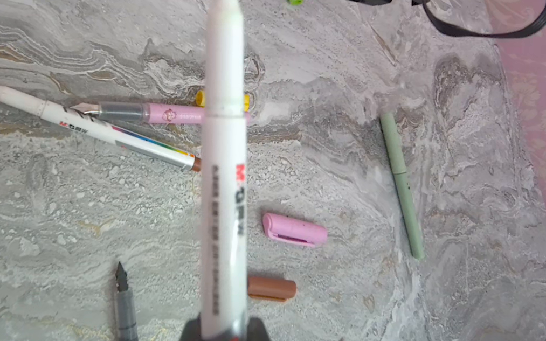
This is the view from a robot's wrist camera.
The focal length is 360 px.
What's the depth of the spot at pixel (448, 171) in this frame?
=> Seen from the camera, the spot at pixel (448, 171) lies at a depth of 461 millimetres.
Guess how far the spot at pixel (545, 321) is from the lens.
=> The distance from the camera to the spot at pixel (545, 321) is 573 millimetres.
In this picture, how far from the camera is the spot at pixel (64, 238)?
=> The camera sees the spot at pixel (64, 238) at a depth of 190 millimetres.
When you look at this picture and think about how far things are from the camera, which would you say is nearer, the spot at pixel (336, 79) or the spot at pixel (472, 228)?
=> Out of the spot at pixel (336, 79) and the spot at pixel (472, 228), closest to the camera is the spot at pixel (336, 79).
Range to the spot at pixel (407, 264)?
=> The spot at pixel (407, 264) has a depth from the camera of 386 millimetres.
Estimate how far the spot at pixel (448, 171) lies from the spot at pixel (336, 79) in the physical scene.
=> The segment joining the spot at pixel (336, 79) and the spot at pixel (448, 171) has a length of 198 millimetres.
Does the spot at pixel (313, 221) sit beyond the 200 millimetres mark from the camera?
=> Yes
